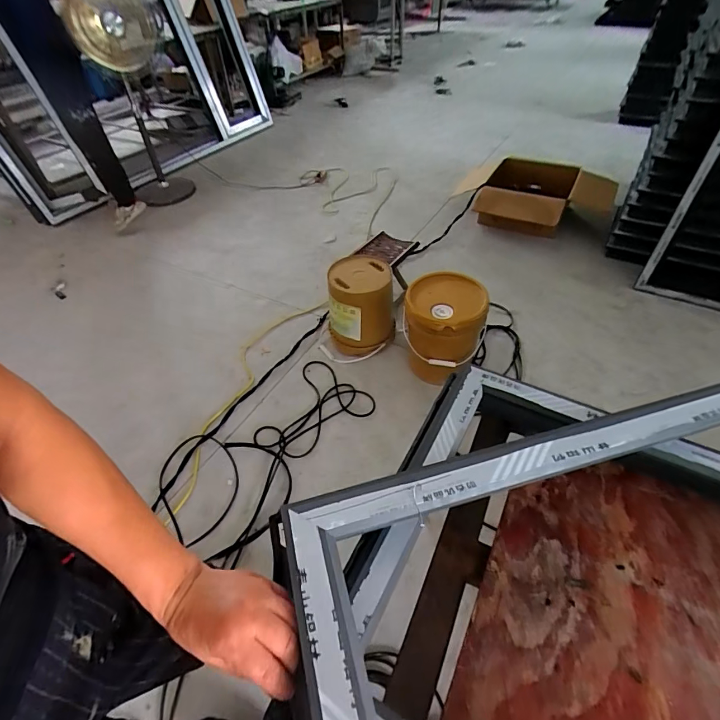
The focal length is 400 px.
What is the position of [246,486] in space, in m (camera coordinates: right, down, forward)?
(-0.402, 0.448, 1.414)

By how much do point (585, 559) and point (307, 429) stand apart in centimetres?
115.7

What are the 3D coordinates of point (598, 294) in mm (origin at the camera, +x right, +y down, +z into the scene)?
(1160, -316, 1942)

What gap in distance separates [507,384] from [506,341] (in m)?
1.276

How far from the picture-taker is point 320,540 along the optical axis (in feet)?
1.319

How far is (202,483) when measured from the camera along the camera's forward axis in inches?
56.41

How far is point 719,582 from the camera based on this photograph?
49.5cm

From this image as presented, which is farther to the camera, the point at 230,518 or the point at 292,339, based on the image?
the point at 292,339

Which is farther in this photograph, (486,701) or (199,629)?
(486,701)

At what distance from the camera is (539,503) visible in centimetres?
57.5

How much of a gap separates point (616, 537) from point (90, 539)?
2.014ft

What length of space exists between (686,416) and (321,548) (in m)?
0.455

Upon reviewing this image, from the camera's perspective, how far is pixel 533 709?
0.423 metres

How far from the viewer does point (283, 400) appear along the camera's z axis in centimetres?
165.2

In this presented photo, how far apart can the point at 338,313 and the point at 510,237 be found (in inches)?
47.47

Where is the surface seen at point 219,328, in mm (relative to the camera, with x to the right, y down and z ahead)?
(-667, -150, 1897)

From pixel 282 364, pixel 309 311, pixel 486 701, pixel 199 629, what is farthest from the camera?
pixel 309 311

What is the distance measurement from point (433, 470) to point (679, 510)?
39.0 cm

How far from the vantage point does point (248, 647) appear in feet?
1.095

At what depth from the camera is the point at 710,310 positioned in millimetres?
1822

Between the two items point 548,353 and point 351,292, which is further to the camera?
point 548,353

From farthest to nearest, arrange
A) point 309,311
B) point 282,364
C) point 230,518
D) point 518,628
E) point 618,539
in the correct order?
point 309,311 → point 282,364 → point 230,518 → point 618,539 → point 518,628

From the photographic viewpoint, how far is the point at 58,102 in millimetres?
2042
